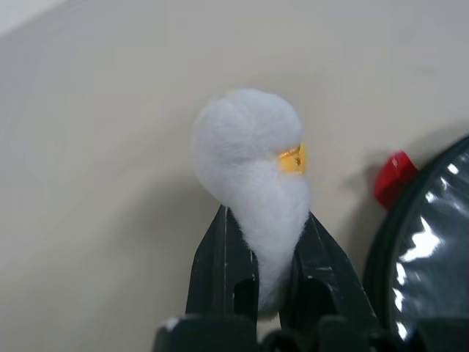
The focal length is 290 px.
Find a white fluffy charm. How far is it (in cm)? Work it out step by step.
Pixel: (248, 148)
Opposite edges: (240, 89), (269, 317)
Apparent span = √((269 - 240)² + (317 - 89)²) = 230 px
Actual span ≈ 5.9 cm
Depth = focal length × actual span / apparent span = 290 × 5.9 / 230 = 7.4 cm
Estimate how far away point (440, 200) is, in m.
0.132
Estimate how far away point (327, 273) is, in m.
0.063
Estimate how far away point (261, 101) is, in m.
0.076
